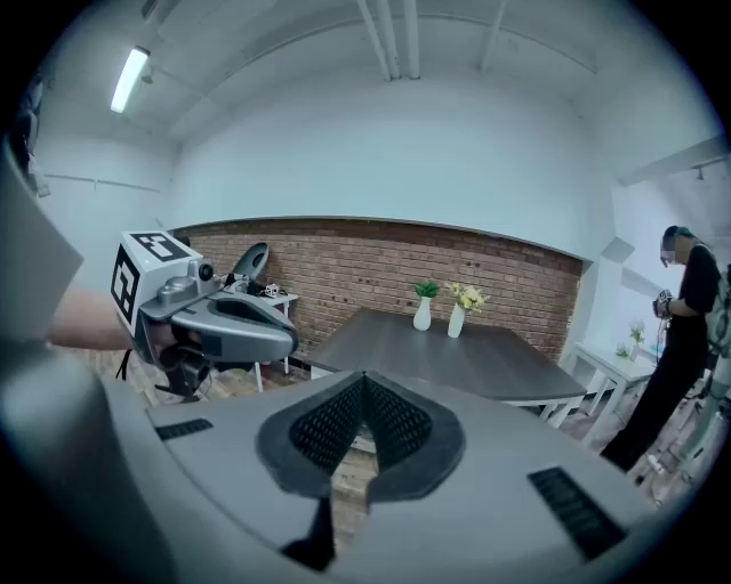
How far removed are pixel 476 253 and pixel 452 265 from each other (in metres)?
0.201

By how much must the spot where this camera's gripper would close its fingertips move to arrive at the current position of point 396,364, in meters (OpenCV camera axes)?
(0.129, 0.248, 0.539)

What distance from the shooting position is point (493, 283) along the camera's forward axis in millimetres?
1107

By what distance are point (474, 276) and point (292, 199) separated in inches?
59.95

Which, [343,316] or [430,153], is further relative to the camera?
[343,316]

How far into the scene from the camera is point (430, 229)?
117.1cm

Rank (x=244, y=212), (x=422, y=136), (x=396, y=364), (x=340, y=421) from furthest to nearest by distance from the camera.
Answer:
(x=244, y=212) → (x=422, y=136) → (x=396, y=364) → (x=340, y=421)

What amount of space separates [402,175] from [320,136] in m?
0.775

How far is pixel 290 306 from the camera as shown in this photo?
1.527 meters

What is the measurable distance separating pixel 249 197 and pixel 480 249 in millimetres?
2026

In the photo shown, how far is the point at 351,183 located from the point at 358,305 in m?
0.925

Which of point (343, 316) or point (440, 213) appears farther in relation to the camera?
point (343, 316)

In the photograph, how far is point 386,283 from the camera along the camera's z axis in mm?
1297

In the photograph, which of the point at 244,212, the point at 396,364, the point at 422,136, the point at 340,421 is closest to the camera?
the point at 340,421

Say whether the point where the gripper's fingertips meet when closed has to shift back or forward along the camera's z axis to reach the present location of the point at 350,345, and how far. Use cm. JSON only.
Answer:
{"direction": "forward", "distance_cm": 65.8}

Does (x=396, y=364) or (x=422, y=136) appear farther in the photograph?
(x=422, y=136)

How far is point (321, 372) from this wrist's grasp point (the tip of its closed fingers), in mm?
588

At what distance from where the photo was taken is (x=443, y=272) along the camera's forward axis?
46.79 inches

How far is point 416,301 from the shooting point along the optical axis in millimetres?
1262

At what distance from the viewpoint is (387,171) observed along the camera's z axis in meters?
1.044

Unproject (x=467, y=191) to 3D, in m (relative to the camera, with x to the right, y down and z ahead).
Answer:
(0.669, -0.647, 0.949)

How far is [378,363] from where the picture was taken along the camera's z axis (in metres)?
0.647

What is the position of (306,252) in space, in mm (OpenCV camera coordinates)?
(-513, -314, 1421)

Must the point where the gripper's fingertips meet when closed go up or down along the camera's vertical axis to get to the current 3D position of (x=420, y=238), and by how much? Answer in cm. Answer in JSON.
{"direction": "up", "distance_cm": 41.8}

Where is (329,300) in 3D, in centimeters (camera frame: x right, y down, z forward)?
(-30.9, 9.8, 142.5)

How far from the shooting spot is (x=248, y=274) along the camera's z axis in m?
1.326

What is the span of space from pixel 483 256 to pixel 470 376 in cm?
91.2
